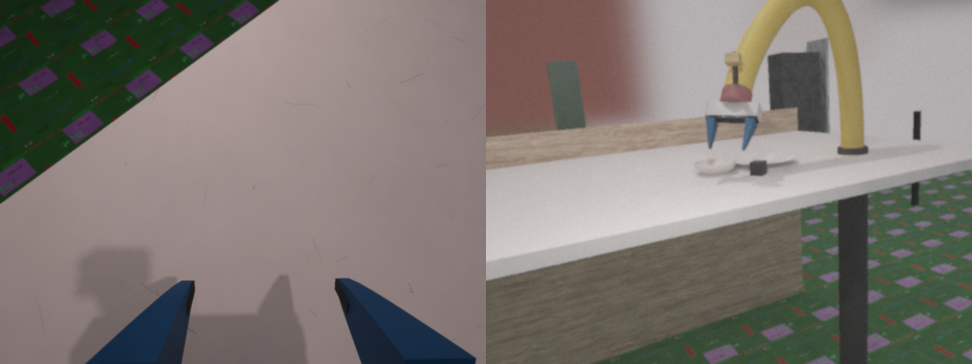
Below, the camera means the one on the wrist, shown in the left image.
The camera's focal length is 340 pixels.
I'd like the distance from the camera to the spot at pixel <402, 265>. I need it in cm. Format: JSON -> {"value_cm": 26.0}
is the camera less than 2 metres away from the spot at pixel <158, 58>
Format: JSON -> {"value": true}
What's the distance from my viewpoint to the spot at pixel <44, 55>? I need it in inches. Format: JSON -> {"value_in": 53.0}
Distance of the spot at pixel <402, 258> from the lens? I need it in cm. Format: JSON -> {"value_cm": 26.2}
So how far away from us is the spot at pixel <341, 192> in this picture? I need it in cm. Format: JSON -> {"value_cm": 28.0}
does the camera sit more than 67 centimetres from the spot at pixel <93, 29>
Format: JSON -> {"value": true}
